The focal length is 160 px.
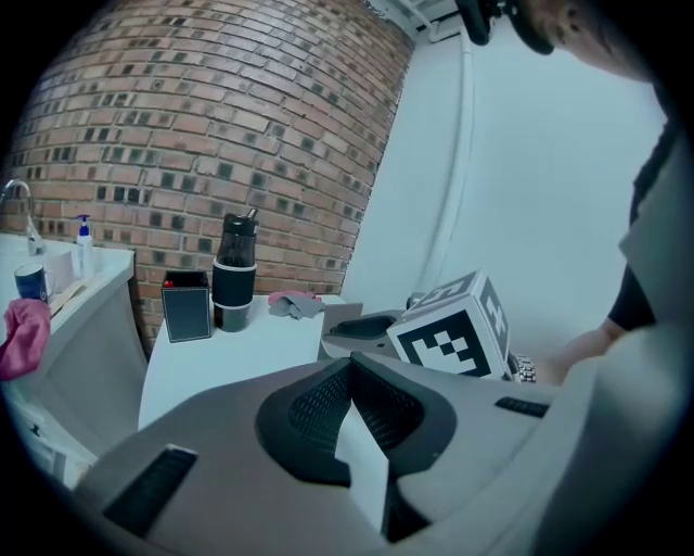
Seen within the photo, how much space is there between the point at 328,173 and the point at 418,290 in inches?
21.07

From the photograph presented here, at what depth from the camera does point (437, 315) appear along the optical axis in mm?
95

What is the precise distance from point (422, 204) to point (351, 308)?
0.442 meters

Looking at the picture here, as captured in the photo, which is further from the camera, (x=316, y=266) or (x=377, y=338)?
(x=316, y=266)

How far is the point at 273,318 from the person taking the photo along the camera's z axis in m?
0.422

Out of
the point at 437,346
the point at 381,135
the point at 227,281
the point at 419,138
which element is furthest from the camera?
the point at 381,135

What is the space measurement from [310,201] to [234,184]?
0.268m

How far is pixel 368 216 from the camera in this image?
2.317 feet

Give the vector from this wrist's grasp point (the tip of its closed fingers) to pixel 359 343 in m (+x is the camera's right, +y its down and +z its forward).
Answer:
(0.004, 0.018, 0.058)

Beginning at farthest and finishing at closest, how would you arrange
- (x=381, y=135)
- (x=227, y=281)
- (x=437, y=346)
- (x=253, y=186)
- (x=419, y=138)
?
(x=381, y=135) → (x=419, y=138) → (x=253, y=186) → (x=227, y=281) → (x=437, y=346)

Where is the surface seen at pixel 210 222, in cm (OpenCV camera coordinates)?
(-43.1, -17.4, 40.8)

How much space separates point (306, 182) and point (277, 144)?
0.545 ft

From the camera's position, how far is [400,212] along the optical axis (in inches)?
22.34

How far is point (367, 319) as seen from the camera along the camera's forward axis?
221 mm

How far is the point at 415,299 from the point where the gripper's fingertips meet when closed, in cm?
8.7

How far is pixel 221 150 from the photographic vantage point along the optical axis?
0.343m

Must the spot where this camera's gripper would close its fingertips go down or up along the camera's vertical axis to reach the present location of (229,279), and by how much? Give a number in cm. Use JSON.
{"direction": "up", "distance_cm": 4.9}

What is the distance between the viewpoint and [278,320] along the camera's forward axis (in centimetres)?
42.0

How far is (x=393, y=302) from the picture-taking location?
1.849 feet

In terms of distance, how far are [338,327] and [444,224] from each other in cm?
41.1

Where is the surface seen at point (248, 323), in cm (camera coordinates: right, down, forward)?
(-25.1, 11.5, 36.6)

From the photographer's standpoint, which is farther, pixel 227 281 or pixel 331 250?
pixel 331 250

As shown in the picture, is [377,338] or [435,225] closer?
[377,338]

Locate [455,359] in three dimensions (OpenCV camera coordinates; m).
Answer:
(0.072, 0.055, 0.091)

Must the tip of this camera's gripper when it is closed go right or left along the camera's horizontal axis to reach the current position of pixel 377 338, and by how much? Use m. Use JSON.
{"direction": "right", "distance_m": 0.023}

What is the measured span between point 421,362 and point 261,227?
0.583m

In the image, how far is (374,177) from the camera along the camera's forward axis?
682 mm
